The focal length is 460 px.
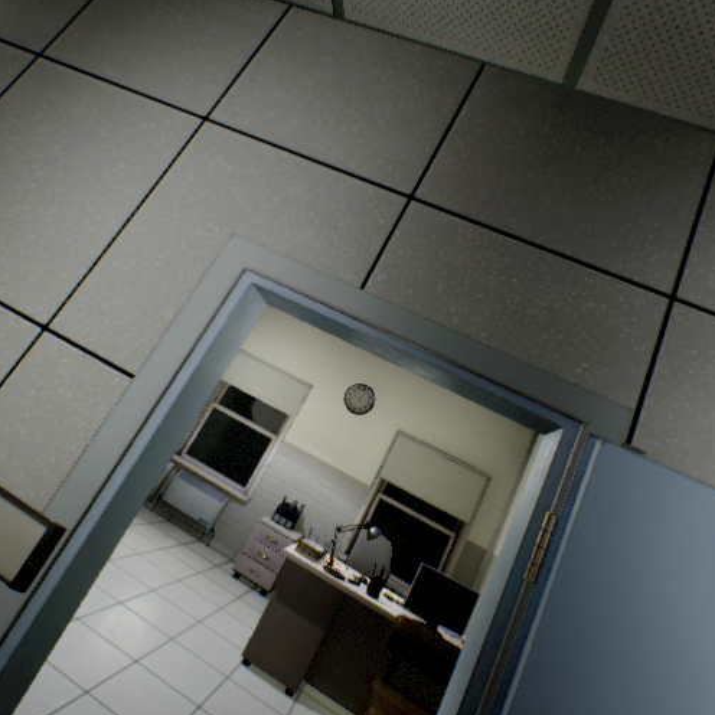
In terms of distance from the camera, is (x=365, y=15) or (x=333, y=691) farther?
(x=333, y=691)

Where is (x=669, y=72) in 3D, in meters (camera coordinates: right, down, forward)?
(1.05, -0.96, 1.47)

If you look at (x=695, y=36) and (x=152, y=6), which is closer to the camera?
(x=695, y=36)

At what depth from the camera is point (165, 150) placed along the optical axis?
70.6 inches

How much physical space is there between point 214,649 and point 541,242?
3.89 m

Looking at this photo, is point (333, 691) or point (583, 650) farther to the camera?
point (333, 691)

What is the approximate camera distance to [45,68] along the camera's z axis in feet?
6.50

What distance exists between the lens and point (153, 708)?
281cm

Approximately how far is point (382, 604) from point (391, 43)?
12.6 ft

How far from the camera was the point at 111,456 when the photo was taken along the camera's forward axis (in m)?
1.43

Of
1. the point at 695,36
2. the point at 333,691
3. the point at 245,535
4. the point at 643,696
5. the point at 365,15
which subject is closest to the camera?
the point at 643,696

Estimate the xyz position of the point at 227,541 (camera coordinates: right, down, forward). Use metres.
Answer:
(-1.68, 2.36, 6.18)

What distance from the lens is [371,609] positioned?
3.83 metres

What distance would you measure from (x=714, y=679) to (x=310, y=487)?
18.0ft

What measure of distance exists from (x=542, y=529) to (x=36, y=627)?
4.71ft

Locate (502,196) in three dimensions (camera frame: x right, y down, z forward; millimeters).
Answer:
(519, -577, 1602)

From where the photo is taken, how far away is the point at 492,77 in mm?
1758

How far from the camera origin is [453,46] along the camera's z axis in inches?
69.2

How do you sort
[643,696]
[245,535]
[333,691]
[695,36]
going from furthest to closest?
[245,535] → [333,691] → [695,36] → [643,696]

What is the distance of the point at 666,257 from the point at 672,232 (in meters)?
0.10

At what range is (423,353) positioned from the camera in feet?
4.78

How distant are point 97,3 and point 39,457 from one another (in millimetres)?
2071

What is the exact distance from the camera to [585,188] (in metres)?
1.58
